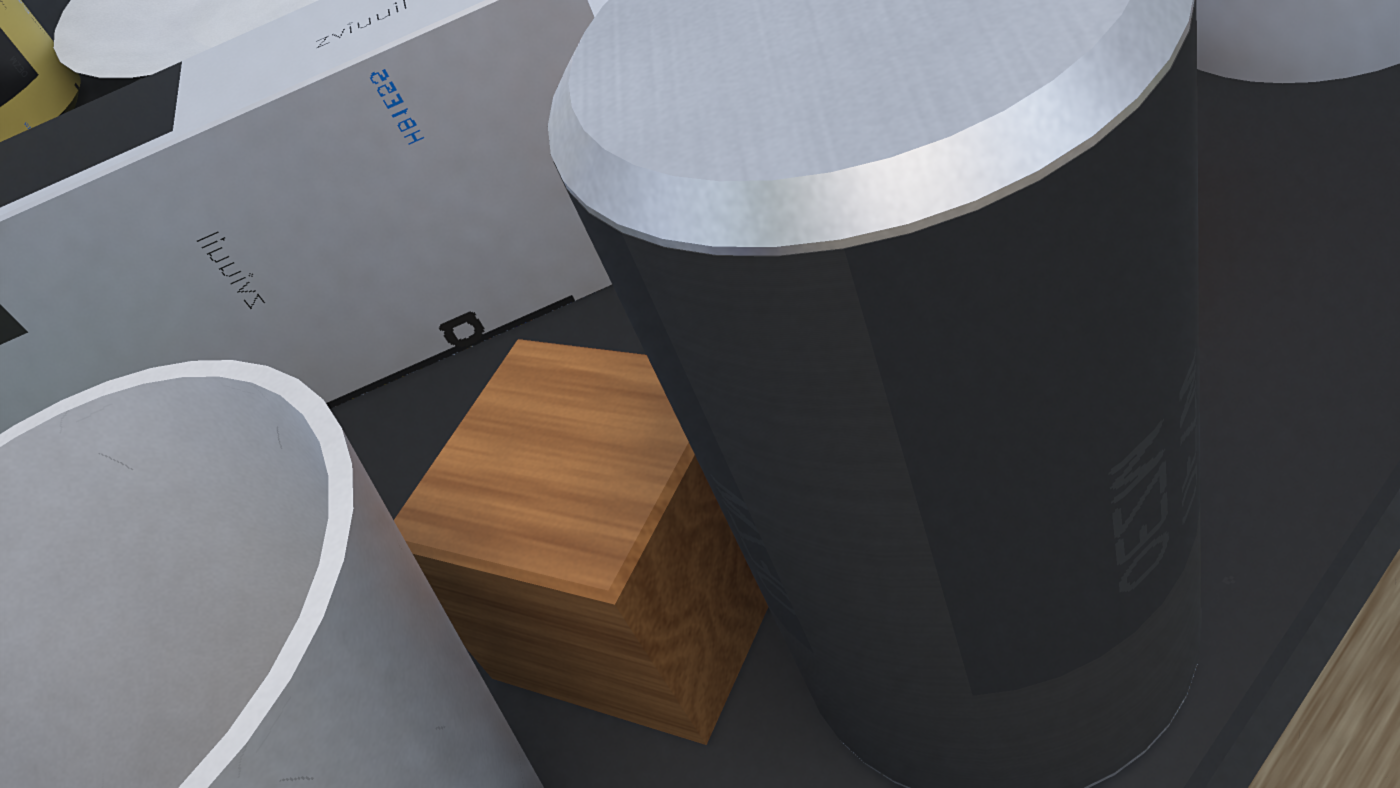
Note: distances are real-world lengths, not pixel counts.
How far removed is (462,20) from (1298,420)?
0.181 meters

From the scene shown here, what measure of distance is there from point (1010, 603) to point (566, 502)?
76mm

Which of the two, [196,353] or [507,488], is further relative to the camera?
[196,353]

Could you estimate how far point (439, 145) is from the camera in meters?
0.260

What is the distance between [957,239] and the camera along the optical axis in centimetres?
9.8

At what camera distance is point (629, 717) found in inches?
8.16

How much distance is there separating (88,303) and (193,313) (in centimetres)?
2.2

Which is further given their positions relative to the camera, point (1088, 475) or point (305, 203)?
point (305, 203)

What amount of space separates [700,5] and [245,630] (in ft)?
0.411

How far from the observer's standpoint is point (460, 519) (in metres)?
0.190

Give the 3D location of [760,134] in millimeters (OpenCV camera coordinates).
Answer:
(5, -23, 104)

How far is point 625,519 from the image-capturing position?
0.179 metres

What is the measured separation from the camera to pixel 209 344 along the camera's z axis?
27.7 cm

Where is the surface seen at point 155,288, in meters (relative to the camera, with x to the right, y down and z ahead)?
(-0.124, -0.024, 0.264)

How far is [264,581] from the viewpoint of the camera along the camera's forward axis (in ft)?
0.599

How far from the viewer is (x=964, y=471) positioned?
11.9 centimetres

